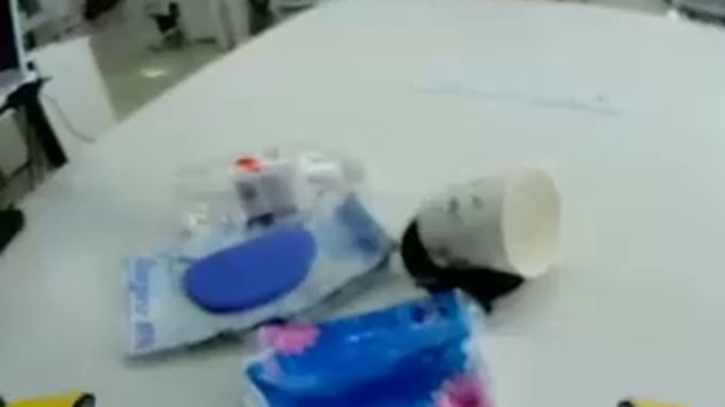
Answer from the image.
Query: Is the white paper cup seen at (497,223)'s width under 3 cm?
Result: No
